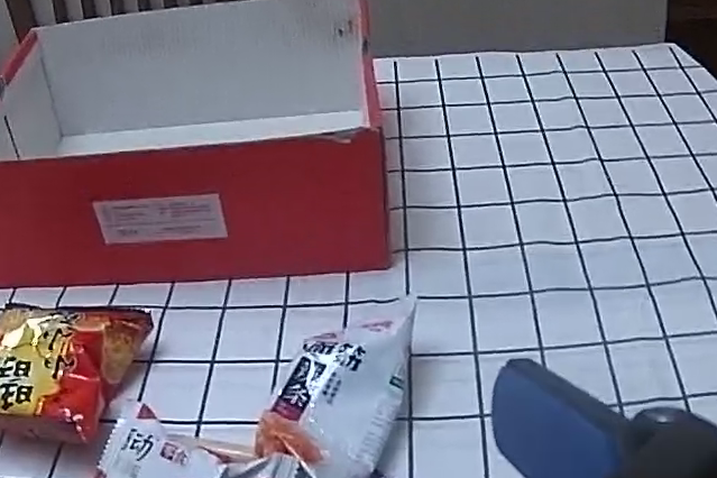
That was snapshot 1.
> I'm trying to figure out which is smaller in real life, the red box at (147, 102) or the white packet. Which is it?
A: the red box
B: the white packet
B
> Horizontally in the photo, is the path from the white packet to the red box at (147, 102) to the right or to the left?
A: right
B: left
B
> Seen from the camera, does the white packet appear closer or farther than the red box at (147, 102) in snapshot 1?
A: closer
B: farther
A
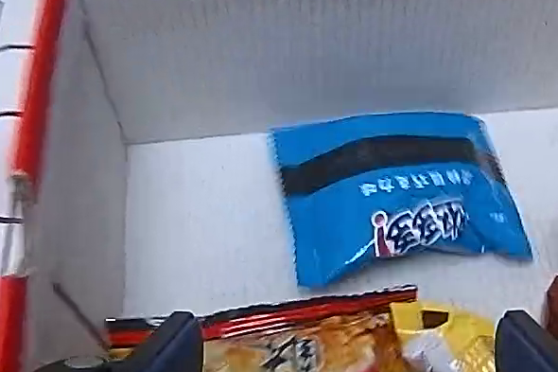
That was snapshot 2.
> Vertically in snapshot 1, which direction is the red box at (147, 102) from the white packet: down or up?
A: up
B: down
A
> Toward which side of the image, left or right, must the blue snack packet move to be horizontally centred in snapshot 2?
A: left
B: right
A
